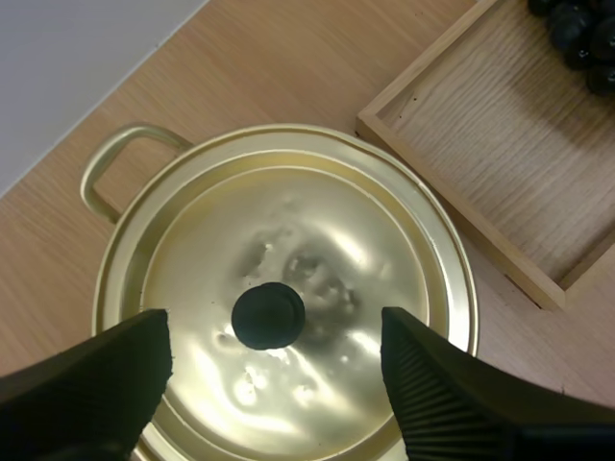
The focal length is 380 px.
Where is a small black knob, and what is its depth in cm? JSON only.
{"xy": [267, 317], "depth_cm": 14.0}
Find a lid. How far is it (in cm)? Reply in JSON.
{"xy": [306, 208], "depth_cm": 17.4}
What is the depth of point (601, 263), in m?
0.20
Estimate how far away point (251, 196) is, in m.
0.18
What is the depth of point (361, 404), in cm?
16.0
